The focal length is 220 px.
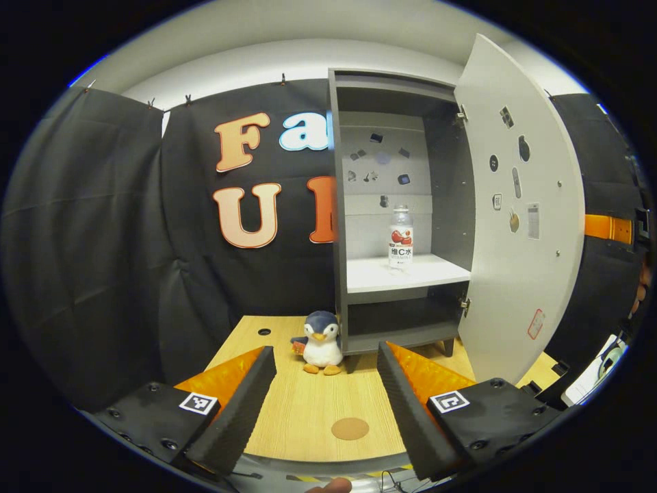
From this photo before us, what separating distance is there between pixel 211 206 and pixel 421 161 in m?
0.925

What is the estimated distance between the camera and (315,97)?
0.836 metres

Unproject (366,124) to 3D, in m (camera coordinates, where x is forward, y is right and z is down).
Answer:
(0.670, 0.140, -0.502)

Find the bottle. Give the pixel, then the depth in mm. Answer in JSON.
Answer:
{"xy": [401, 238], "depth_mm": 519}

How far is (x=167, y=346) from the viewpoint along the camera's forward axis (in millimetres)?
725

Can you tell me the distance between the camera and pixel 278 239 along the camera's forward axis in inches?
36.48

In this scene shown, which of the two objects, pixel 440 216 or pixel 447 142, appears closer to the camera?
pixel 447 142

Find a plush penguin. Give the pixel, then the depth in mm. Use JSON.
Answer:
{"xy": [319, 342], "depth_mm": 577}

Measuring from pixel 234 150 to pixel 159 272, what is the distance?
72.6 cm

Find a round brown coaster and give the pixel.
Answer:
(350, 428)

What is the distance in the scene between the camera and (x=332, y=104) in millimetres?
390

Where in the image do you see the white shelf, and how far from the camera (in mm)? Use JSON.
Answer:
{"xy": [387, 276], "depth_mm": 555}

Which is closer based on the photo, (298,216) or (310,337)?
(310,337)

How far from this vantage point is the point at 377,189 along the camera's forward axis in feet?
2.345

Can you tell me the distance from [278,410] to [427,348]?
0.538 meters

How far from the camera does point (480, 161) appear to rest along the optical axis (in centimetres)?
41.0

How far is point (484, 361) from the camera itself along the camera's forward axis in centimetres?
37.3

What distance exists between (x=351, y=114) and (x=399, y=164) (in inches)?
10.83

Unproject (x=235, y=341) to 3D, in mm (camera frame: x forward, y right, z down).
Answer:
(731, -363, 424)

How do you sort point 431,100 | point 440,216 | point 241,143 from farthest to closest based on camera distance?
1. point 241,143
2. point 440,216
3. point 431,100

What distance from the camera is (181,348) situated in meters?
0.790
